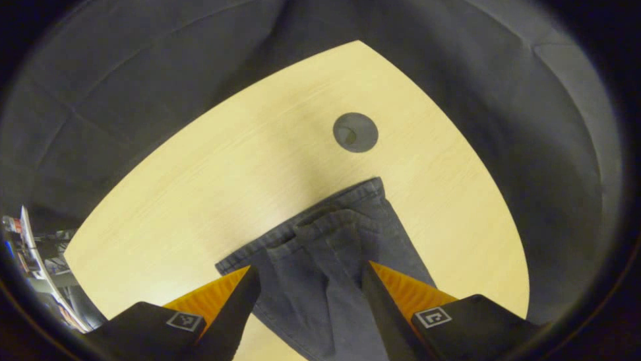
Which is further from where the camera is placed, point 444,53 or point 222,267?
point 444,53

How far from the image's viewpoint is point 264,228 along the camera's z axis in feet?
0.797

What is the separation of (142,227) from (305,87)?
1.150 feet

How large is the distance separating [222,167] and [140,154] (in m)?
0.873

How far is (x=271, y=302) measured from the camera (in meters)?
0.214

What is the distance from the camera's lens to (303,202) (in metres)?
0.253

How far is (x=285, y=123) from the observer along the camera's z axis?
0.276 metres

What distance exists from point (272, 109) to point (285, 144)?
65 mm

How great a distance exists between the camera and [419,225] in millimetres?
257

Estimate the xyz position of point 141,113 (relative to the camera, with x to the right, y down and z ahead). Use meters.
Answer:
(-0.707, -0.298, 0.570)

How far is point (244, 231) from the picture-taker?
240mm

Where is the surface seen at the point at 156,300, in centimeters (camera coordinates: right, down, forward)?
(-25.0, 21.9, 20.1)

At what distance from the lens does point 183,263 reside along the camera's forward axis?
222 millimetres

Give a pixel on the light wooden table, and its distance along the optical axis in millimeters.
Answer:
(230,190), 250 millimeters

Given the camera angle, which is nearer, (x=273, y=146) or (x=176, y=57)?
(x=273, y=146)

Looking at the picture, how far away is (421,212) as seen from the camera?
0.859 ft

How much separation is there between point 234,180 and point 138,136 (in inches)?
32.23

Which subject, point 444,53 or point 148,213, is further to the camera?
point 444,53
